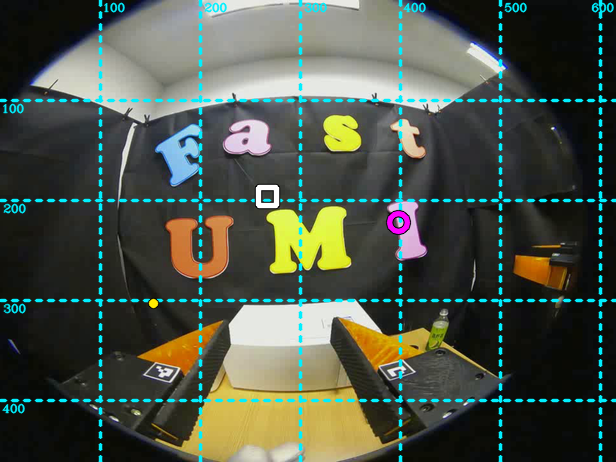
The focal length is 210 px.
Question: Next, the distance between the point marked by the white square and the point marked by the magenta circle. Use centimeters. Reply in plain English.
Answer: About 57.0cm, straight-line.

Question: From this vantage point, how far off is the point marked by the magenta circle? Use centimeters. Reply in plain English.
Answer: It's 83.4cm away.

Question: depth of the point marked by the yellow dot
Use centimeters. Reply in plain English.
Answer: 65.8cm or so.

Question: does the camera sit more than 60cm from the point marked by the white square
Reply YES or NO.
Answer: YES

